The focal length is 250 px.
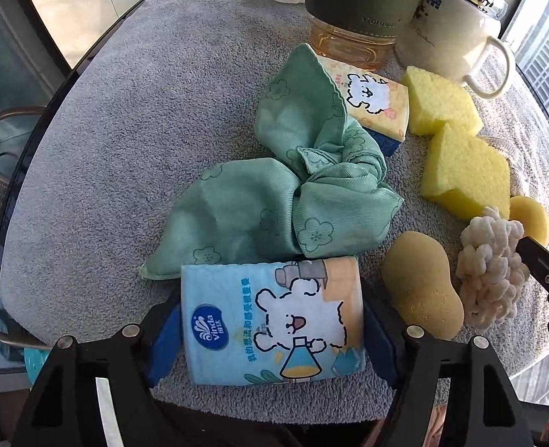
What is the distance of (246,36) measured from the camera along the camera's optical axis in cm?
18.4

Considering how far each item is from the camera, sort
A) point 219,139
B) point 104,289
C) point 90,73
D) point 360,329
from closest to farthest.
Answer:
point 360,329 < point 104,289 < point 219,139 < point 90,73

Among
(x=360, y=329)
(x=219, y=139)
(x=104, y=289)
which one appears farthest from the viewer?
(x=219, y=139)

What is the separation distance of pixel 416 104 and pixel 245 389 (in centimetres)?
19.4

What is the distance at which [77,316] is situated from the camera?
0.364 ft

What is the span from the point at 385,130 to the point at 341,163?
1.97 inches

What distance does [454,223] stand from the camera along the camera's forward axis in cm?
12.9

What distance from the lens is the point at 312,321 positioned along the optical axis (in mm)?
89

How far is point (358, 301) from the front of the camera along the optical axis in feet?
0.300

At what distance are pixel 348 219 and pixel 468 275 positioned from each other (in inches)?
3.13

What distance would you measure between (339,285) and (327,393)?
0.205 ft

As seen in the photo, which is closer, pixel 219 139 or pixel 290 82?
pixel 290 82

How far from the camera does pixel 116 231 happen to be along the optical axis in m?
0.128

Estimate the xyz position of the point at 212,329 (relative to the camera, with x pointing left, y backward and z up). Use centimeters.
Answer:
(2.4, -8.7, -4.1)

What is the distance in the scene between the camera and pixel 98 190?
13.7cm

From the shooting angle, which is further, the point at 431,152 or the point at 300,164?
the point at 431,152

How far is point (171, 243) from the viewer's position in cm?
10.6

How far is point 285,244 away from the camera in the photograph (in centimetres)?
9.9

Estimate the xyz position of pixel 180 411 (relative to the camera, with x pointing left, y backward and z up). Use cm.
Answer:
(5.0, -9.8, -10.2)

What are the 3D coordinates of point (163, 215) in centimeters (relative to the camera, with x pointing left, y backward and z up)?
(6.3, -13.1, 0.4)

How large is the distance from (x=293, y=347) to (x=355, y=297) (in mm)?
31

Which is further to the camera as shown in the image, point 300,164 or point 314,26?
point 314,26

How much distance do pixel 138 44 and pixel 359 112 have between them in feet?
0.817
